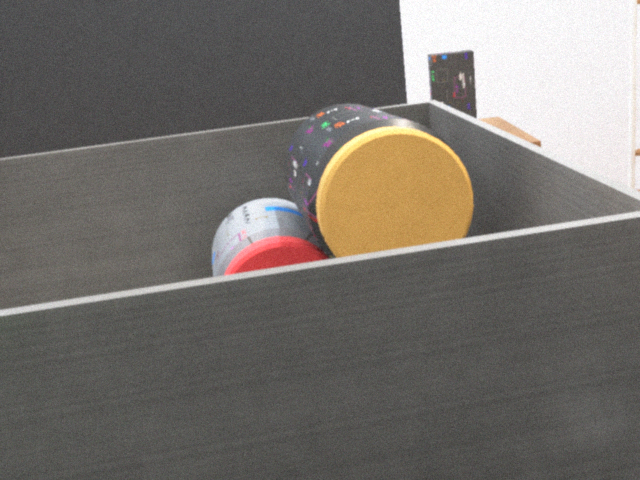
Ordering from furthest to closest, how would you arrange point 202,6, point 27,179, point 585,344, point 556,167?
point 202,6, point 27,179, point 556,167, point 585,344

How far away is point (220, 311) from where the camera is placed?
26.4cm

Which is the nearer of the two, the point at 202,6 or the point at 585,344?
the point at 585,344

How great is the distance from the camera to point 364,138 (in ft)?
1.198

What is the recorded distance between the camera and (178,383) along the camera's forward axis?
10.61 inches

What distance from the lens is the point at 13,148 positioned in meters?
0.771

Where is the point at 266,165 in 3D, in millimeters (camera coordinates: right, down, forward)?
(-37, -51, 552)

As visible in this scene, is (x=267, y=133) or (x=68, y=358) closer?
(x=68, y=358)

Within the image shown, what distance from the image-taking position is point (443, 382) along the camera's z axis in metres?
0.285

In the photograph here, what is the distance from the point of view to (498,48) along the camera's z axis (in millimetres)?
3386

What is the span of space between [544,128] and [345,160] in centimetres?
331.3

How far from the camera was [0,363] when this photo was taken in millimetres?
258

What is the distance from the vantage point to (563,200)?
1.184 feet

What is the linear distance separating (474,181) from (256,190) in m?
0.155

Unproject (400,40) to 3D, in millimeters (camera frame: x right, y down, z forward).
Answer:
(84, -207, 839)

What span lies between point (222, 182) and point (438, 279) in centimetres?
30.3

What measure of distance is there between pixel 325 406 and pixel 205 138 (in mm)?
300
